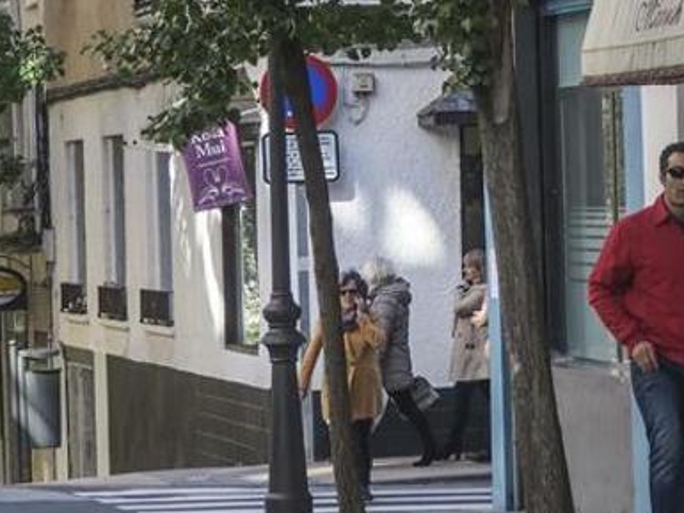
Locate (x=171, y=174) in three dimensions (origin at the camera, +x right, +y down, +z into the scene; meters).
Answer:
(-1.93, -0.93, 32.54)

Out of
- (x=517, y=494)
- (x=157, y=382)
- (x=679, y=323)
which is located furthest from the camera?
(x=157, y=382)

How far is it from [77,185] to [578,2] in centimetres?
1991

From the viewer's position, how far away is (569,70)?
18597 millimetres

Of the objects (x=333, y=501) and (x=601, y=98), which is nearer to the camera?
(x=601, y=98)

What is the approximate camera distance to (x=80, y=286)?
1473 inches

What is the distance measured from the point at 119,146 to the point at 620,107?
59.1 feet

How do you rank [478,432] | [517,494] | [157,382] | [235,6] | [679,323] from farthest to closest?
[157,382], [478,432], [517,494], [235,6], [679,323]

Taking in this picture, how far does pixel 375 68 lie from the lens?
26928 millimetres

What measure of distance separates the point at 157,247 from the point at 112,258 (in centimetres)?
247

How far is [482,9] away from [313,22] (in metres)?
3.46

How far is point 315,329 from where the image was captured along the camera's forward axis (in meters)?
26.5

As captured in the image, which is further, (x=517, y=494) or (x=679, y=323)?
(x=517, y=494)

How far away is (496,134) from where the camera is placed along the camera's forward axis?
12201 mm

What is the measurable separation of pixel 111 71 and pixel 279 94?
722 inches

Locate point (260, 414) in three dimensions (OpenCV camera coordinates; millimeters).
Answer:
(-818, 1583, 28754)

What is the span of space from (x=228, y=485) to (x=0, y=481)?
1896 centimetres

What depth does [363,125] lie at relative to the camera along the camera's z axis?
27.0m

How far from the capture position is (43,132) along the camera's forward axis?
39.1m

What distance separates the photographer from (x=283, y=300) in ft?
55.9

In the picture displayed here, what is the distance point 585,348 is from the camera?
60.7 ft

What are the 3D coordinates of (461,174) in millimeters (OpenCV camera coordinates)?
(1131, -776, 27208)

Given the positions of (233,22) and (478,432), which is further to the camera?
(478,432)
